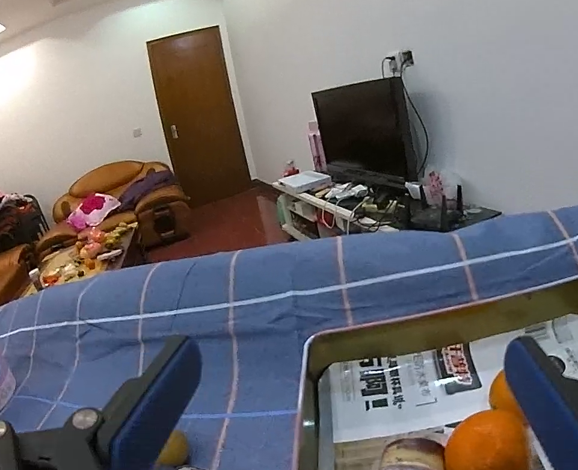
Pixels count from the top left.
Query: Depth of the spot at (496, 338) from the viewer (millimeters)? Format: JSON
Result: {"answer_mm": 209}
Query: Depth of the spot at (424, 364) from the viewer (millimeters)? Format: JSON
Result: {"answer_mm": 215}
Query: Depth of the spot at (441, 212) from the viewer (millimeters)? Format: JSON
Result: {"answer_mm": 1224}
Query: Depth of the spot at (283, 9) from the viewer (millimeters)? Format: JSON
Result: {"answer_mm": 2404}
Query: Depth of the spot at (212, 149) from the viewer (millimeters)? Format: JSON
Result: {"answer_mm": 4293}
Query: Depth of the spot at (70, 367) from the viewer (millimeters)? Format: JSON
Result: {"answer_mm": 304}
Query: For this image, determine the depth of the spot at (487, 286). (in millimeters) Format: JSON
Result: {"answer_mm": 229}
